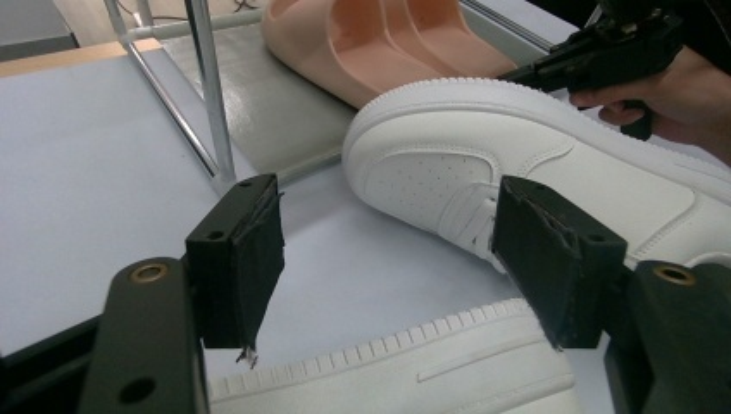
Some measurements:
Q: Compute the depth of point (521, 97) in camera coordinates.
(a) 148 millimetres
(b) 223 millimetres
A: b
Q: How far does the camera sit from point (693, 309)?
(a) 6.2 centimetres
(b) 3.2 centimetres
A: a
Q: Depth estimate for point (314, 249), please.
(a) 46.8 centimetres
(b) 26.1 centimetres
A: b
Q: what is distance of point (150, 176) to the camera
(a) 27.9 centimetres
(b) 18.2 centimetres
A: a
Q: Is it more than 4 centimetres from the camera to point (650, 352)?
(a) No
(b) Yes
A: b
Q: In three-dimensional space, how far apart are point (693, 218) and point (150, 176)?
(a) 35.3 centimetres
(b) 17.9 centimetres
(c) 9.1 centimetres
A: a
